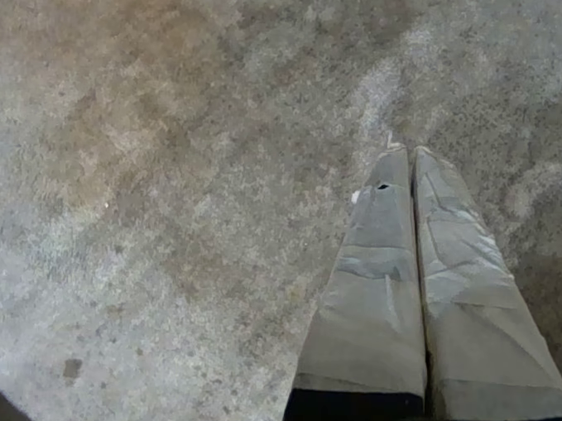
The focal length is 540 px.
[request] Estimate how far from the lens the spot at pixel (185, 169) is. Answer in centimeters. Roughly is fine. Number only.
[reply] 59
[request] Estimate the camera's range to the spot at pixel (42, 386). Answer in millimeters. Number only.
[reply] 616
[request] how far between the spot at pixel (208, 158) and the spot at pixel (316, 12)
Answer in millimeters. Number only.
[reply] 193
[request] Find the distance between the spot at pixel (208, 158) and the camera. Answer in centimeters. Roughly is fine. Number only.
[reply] 58
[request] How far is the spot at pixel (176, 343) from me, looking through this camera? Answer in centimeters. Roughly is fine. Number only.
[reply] 60
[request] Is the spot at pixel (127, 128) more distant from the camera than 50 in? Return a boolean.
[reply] False
